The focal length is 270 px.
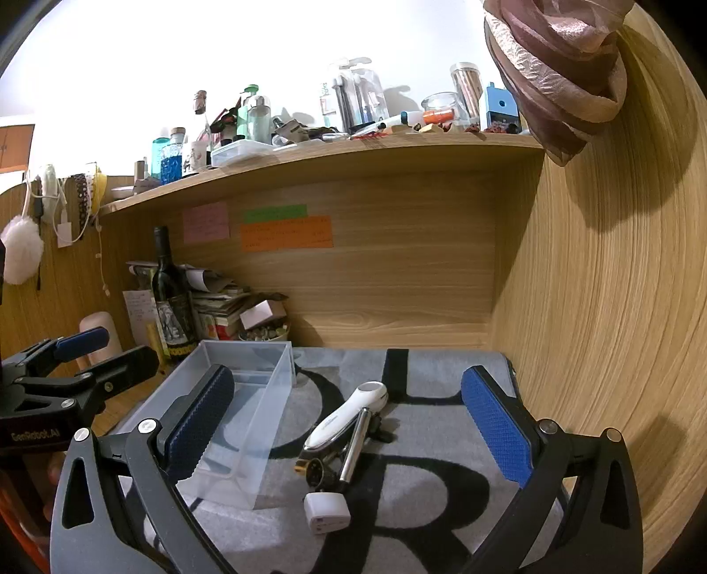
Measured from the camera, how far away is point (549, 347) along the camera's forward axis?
25.3 cm

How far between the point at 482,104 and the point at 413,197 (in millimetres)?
222

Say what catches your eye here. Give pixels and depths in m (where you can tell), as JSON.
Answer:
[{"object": "metal cylinder", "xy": [354, 446], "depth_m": 0.272}, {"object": "dark wine bottle", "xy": [171, 296], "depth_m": 0.425}, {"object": "white charger plug", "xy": [328, 512], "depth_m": 0.175}, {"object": "clear plastic bin", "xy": [270, 424]}]

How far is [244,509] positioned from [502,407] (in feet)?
0.89

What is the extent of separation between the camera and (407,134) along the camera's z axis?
255 mm

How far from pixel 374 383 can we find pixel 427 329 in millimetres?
215

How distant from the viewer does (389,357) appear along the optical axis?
0.49 m

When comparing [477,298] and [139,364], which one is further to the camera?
[477,298]

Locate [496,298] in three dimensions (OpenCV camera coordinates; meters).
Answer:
(0.285, 0.011, 0.464)

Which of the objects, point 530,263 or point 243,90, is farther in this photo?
point 243,90

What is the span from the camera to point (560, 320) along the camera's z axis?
0.23m

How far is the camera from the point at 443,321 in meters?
0.53

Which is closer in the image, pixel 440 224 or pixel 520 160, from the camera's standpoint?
pixel 520 160

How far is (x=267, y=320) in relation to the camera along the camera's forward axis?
0.54 m

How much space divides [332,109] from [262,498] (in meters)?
0.59

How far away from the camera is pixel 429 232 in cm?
48.7

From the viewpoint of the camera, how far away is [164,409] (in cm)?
28.4

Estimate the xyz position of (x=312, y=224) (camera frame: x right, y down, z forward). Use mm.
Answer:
(-68, -136, 529)
